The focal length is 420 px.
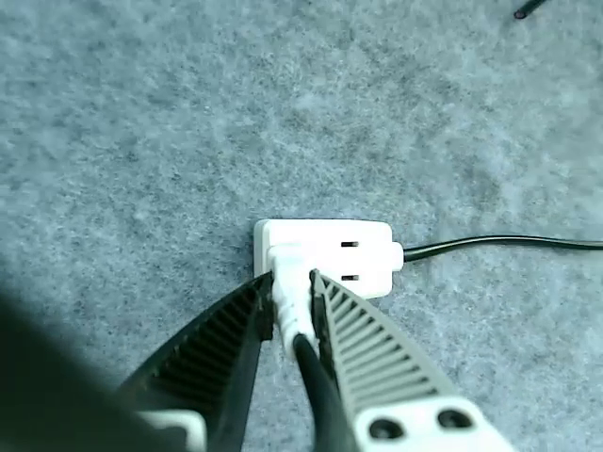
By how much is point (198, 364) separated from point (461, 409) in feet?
0.169

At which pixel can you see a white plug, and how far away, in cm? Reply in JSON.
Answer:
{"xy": [290, 303], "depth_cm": 11.4}

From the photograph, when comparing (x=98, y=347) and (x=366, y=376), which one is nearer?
(x=366, y=376)

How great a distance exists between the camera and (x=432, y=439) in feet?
0.228

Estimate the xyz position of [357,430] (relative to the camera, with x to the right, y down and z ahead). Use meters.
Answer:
(0.009, 0.034, 0.070)

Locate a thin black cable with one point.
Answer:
(499,238)

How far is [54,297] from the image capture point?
16.3 centimetres

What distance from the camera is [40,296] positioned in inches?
6.35

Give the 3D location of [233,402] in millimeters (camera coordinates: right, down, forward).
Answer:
(-14, 35, 85)

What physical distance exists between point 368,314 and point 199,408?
0.147 feet

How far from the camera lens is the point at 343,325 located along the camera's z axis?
9.8 centimetres

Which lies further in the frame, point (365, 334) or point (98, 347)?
point (98, 347)

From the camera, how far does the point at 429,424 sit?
71mm

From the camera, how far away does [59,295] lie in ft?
0.537

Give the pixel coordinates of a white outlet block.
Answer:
(363,255)

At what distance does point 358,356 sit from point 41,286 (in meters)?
0.132

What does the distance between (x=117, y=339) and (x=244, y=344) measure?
0.099 metres

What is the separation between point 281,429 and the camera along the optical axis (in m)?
0.191

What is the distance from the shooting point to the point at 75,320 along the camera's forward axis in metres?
0.167

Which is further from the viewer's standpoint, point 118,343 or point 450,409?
point 118,343
